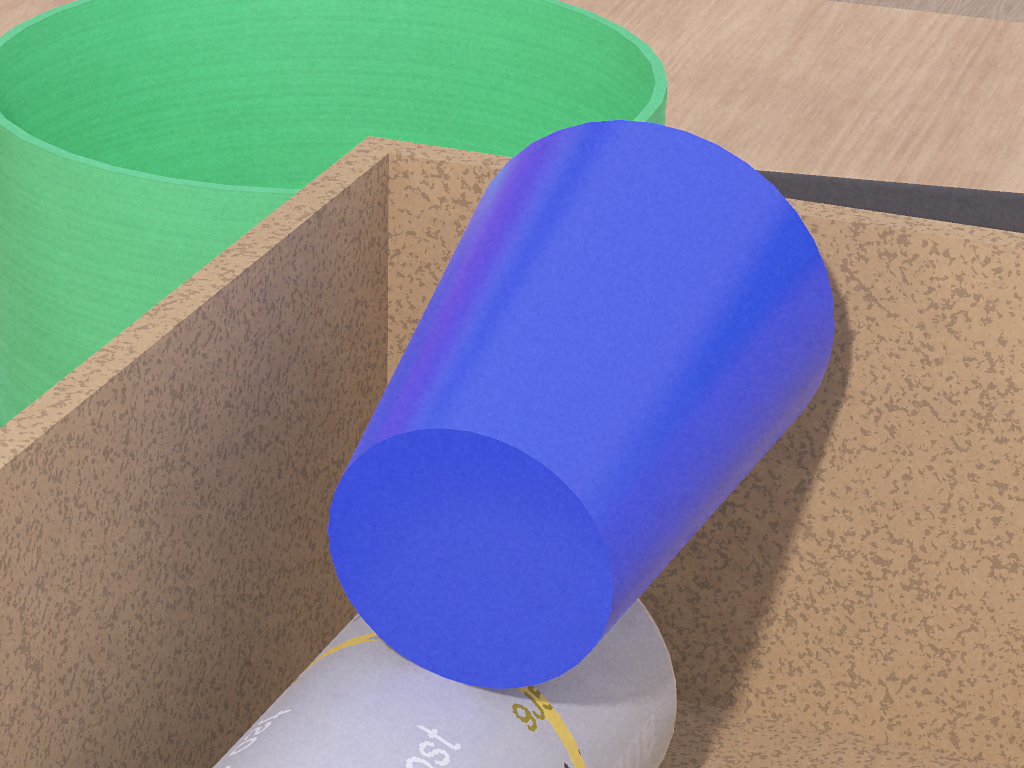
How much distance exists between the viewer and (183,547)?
73.8 centimetres

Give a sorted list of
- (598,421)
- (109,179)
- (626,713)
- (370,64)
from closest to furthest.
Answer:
(598,421), (626,713), (109,179), (370,64)

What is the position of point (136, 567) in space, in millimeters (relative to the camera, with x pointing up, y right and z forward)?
(-35, -71, 718)

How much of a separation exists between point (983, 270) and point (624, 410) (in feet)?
0.37

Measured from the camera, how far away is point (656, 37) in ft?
4.15

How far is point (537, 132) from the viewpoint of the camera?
1.00 metres

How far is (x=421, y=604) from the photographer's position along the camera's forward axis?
2.275 feet

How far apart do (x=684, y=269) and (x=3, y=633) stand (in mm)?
147

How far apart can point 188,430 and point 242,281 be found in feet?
0.11

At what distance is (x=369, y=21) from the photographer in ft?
3.32

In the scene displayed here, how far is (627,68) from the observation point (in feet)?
3.16

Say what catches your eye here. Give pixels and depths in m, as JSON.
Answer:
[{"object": "cup", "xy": [578, 399], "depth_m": 0.683}]

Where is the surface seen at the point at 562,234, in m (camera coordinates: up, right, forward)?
(0.028, 0.010, 0.719)

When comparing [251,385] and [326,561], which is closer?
[251,385]

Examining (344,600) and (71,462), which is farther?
(344,600)

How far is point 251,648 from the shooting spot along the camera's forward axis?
30.66 inches

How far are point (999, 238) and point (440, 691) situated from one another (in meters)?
0.16

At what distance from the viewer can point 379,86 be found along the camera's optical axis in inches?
40.08
